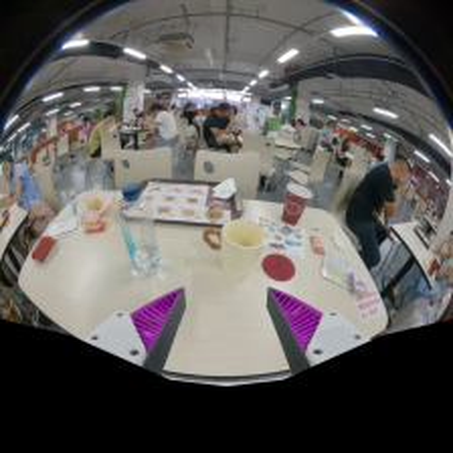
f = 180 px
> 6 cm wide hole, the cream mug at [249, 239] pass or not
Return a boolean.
False
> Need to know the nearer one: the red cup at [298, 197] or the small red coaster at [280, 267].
The small red coaster
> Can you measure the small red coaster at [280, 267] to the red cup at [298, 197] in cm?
Around 23.3 cm
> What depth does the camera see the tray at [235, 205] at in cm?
Around 59.7 cm
